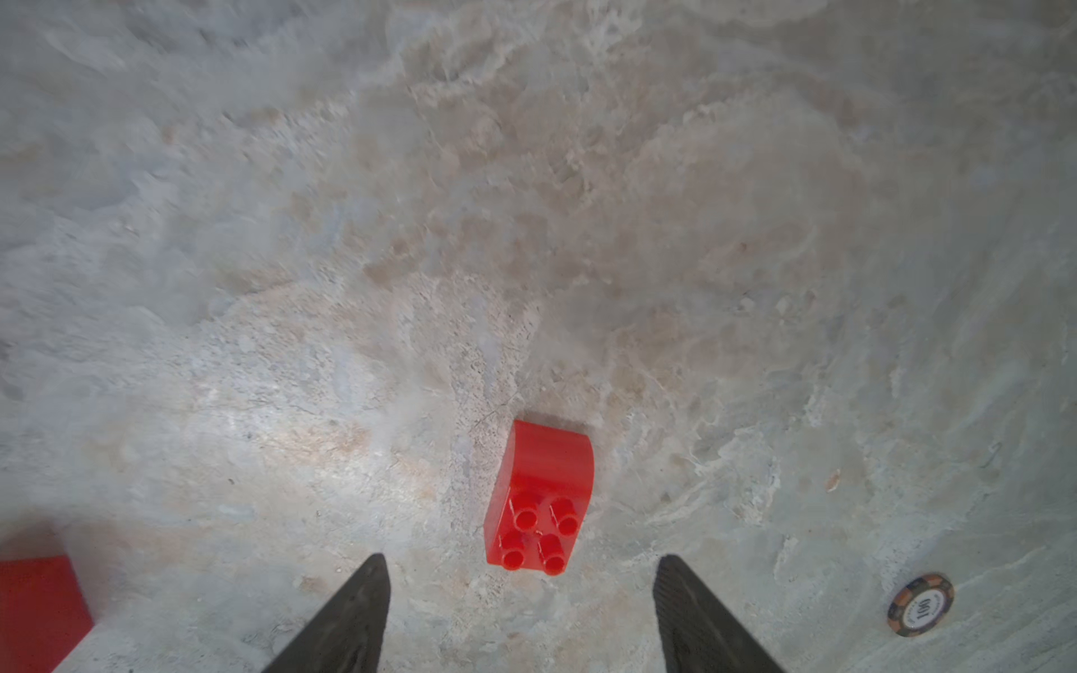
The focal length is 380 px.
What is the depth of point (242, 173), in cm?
11.5
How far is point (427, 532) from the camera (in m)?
0.158
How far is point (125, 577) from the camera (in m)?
0.142
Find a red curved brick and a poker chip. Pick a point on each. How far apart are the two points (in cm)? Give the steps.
Red curved brick: pixel (539, 495), depth ≈ 13.8 cm
Poker chip: pixel (920, 604), depth ≈ 22.2 cm
Offset across the image ≈ 24.6 cm
Depth offset = 22.2 - 13.8 = 8.4 cm
Distance = √(offset across the image² + depth offset²) = √(24.6² + 8.4²) = 26.0 cm
